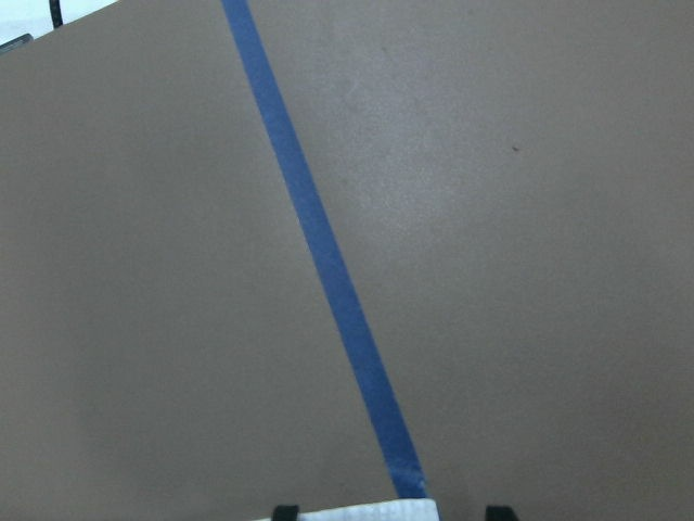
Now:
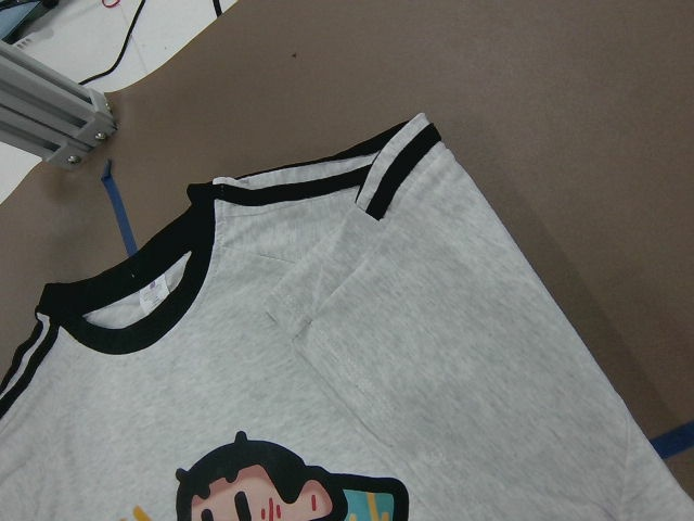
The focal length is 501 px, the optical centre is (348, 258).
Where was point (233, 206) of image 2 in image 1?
out of view
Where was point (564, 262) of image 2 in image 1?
out of view
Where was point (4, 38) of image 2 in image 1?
out of view
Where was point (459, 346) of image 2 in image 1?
out of view
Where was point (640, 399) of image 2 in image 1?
out of view
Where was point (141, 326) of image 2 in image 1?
out of view
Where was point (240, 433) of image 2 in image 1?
out of view
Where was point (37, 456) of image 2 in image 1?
out of view
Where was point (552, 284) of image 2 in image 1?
out of view
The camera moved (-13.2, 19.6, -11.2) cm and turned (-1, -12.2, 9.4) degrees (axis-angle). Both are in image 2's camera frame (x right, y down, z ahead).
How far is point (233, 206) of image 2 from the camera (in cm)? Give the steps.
Same point in image 1: out of view, so can't triangulate
Depth by eye ≈ 35.0 cm
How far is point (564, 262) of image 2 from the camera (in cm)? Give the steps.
Same point in image 1: out of view, so can't triangulate
Depth by eye ≈ 26.8 cm
